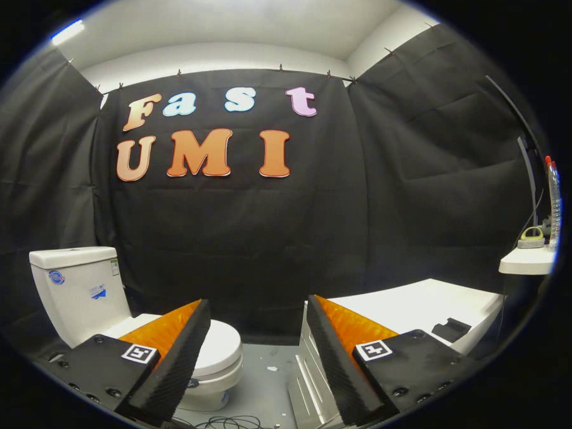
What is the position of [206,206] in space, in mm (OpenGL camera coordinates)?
(-433, 53, -1071)

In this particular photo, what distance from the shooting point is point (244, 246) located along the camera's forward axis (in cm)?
107.2

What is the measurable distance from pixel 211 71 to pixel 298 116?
835 millimetres

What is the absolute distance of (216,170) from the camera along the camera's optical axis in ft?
3.577

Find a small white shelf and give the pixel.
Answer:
[526, 260]

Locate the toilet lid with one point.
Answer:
(223, 345)

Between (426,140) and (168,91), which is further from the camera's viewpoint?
(168,91)

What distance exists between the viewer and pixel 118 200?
1.015 metres

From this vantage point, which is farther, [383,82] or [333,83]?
[333,83]

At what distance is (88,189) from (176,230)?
842 millimetres

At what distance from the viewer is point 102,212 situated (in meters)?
1.000

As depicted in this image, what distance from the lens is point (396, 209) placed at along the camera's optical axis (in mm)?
1043

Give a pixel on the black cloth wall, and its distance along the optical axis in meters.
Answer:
[241, 248], 1.069 meters

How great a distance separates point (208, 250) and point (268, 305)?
48.7cm

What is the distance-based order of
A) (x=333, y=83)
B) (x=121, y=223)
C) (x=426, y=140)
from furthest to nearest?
1. (x=333, y=83)
2. (x=121, y=223)
3. (x=426, y=140)

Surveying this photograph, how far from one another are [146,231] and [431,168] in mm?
1649

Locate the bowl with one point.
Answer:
(209, 387)

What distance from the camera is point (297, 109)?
3.846ft

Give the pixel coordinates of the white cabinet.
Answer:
(413, 308)

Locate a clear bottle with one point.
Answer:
(554, 203)

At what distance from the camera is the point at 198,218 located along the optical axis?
1061mm

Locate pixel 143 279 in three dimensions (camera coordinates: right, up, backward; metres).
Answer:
(-0.878, -0.467, -1.013)

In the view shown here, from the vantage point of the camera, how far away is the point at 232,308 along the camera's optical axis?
103.6 cm
